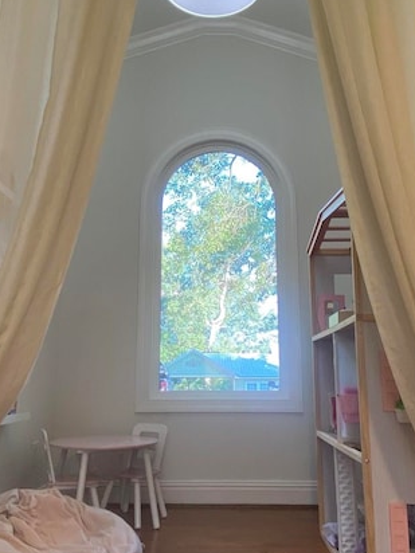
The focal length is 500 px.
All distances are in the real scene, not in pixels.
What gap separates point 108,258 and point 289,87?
73.8 inches

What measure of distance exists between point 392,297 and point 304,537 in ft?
5.62

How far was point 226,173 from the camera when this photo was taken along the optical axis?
377 cm

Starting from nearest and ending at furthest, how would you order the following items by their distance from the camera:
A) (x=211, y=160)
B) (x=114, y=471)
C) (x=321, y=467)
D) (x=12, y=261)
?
(x=12, y=261), (x=321, y=467), (x=114, y=471), (x=211, y=160)

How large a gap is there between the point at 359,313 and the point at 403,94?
77 cm

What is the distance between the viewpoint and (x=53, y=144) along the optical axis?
1347 millimetres

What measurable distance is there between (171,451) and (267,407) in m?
0.70

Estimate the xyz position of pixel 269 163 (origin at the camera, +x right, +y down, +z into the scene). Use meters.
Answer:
(0.46, -0.84, 3.72)

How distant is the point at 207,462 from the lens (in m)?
3.26

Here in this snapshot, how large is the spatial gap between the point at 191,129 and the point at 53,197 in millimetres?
2606

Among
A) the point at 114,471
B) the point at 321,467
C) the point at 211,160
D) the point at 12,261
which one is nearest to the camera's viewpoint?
the point at 12,261

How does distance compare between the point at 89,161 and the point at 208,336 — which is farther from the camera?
the point at 208,336

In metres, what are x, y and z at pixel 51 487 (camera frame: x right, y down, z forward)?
(-0.76, 1.04, 2.46)

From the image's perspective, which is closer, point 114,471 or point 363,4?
point 363,4

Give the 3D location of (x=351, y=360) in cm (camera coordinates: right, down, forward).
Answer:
(65, 38, 223)

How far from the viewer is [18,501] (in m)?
2.20

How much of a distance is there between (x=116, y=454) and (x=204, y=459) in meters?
0.59

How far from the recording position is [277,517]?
2.89 m

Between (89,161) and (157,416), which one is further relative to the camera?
(157,416)

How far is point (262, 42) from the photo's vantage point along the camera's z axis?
388cm

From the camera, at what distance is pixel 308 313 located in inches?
136

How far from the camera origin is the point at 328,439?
2204 millimetres

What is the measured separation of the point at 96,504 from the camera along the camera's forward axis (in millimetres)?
2655
